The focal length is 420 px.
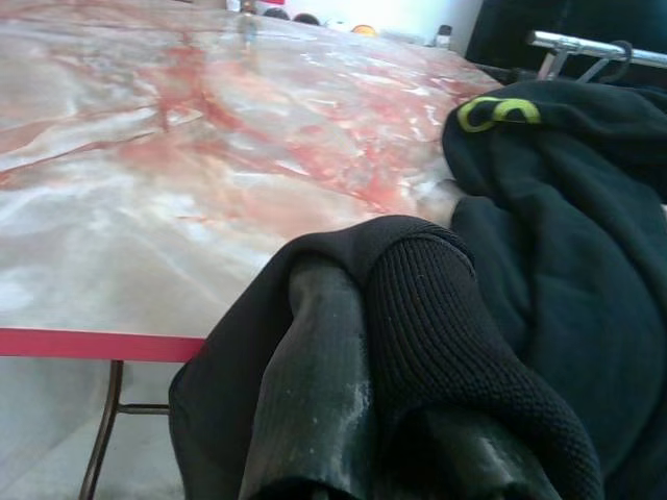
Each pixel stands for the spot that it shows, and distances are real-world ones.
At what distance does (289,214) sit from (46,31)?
1.353 feet

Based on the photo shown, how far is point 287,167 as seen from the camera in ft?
0.982

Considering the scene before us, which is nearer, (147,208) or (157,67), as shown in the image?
(147,208)

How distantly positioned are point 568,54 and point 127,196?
76.1 cm

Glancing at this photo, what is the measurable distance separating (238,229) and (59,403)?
82.8 centimetres

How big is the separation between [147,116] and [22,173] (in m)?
0.109

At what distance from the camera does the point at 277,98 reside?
410 millimetres

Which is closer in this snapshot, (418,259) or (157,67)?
(418,259)

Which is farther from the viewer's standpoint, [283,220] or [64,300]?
[283,220]

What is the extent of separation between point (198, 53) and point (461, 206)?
1.296ft

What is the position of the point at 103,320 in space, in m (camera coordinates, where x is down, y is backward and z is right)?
(0.029, -0.174, -0.097)

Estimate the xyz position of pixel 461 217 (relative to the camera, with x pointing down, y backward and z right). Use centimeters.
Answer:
(-2.0, -24.2, 7.3)

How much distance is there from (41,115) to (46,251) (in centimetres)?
15.3

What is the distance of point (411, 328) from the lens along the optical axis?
0.207 ft

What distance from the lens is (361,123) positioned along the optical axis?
1.311 feet

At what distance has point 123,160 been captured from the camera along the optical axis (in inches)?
10.56

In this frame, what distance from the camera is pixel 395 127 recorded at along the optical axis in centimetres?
41.0

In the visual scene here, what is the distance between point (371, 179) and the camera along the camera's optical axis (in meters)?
0.308

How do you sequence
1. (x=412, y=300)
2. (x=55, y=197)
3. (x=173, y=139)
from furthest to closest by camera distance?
1. (x=173, y=139)
2. (x=55, y=197)
3. (x=412, y=300)

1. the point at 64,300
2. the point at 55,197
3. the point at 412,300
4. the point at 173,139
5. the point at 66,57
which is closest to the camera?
the point at 412,300

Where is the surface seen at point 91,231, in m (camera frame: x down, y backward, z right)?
(-0.010, -0.212, -0.124)

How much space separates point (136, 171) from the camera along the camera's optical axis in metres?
0.261

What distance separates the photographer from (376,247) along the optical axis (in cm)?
8.3
